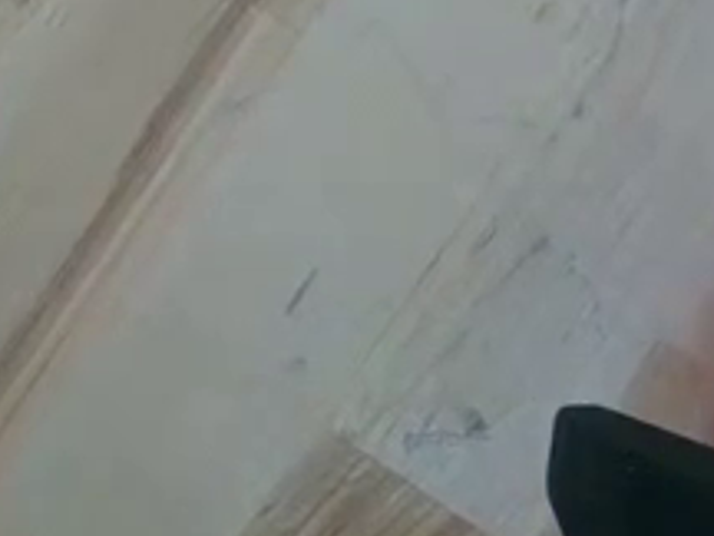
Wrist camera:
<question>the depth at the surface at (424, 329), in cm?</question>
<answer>21.3 centimetres</answer>
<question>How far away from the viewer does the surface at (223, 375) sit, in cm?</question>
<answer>20.5 centimetres</answer>
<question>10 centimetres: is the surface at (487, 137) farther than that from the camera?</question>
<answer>yep</answer>
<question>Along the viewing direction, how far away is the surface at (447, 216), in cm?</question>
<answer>21.8 centimetres</answer>
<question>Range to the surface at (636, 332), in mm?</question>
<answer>218 millimetres</answer>
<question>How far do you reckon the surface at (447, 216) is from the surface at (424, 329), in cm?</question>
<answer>2.3 centimetres</answer>
